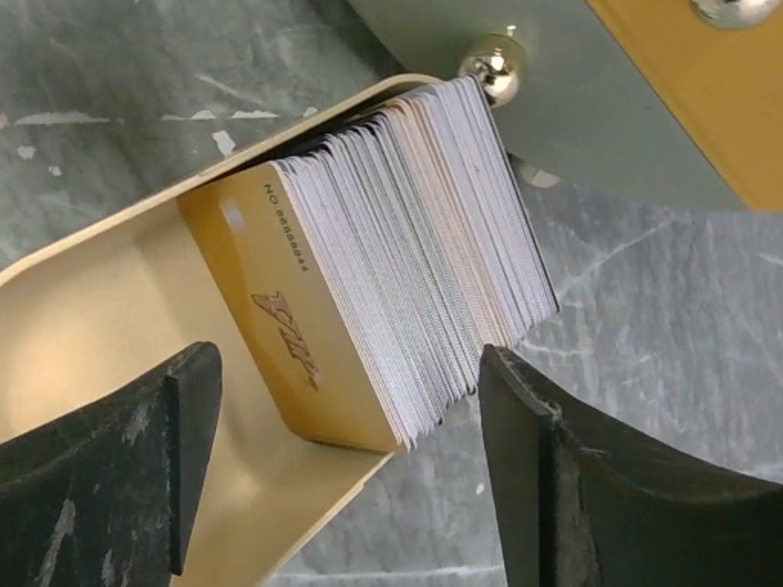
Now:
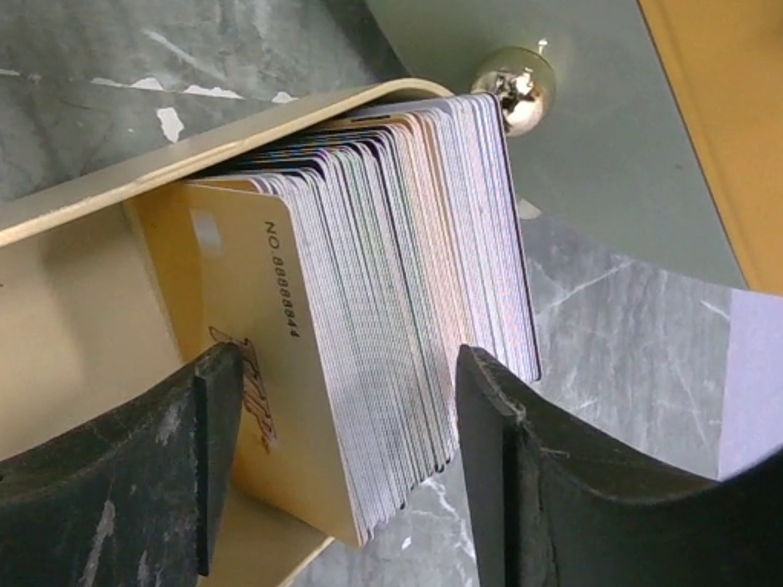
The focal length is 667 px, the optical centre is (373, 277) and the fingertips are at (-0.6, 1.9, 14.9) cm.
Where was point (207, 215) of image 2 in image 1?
[229, 198]
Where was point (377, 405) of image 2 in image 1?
[404, 333]
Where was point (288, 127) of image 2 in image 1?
[305, 125]
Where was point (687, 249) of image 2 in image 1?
[687, 185]
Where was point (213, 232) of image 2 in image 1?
[236, 211]
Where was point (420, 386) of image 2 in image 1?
[444, 320]
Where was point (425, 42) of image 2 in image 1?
[417, 45]
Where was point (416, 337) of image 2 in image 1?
[432, 278]
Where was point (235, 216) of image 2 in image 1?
[247, 193]
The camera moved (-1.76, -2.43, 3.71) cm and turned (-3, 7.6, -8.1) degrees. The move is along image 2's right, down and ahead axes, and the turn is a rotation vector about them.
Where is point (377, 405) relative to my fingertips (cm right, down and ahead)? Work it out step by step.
In image 1: (404, 333)
Lens distortion: small
Corrected for the turn = (404, 333) rotated by (3, -7.6, 8.1) degrees = (310, 296)
Parallax in y = 296 - 405 = -109 px
Pixels from centre = 296 - 277 = 19 px
Depth = (focal length * move down - pixels from centre * move ahead) / parallax = (667 * (-2.43) - 19 * 3.71) / (-109) = (-1620.81 - 70.49) / (-109) = -1691.3 / (-109) = 15.5 cm
Right of the camera = (x - centre x) * depth / focal length = (377 - 373) * 15.5 / 667 = 0.1 cm
Down from the camera = (y - centre y) * depth / focal length = (405 - 277) * 15.5 / 667 = 3.0 cm
Offset = (right, down, depth) - fingertips = (0.1, 3.0, 15.5) - (-0.6, 1.9, 14.9) = (0.7, 1.1, 0.6) cm
Would the fingertips close on that exact spot? maybe
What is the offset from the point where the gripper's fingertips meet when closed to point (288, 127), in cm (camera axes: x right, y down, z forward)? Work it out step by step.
In image 1: (305, 125)
Lens distortion: small
Corrected for the turn = (305, 125) rotated by (3, -7.6, 8.1) degrees = (238, 69)
Parallax in y = 69 - 127 = -58 px
Pixels from centre = 69 - 277 = -208 px
Depth = (focal length * move down - pixels from centre * move ahead) / parallax = (667 * (-2.43) - (-208) * 3.71) / (-58) = (-1620.81 - (-771.68)) / (-58) = -849.13 / (-58) = 14.6 cm
Right of the camera = (x - centre x) * depth / focal length = (288 - 373) * 14.6 / 667 = -1.9 cm
Down from the camera = (y - centre y) * depth / focal length = (127 - 277) * 14.6 / 667 = -3.3 cm
Offset = (right, down, depth) - fingertips = (-1.9, -3.3, 14.6) - (-0.6, 1.9, 14.9) = (-1.3, -5.2, -0.3) cm
Would the fingertips close on that exact spot? no
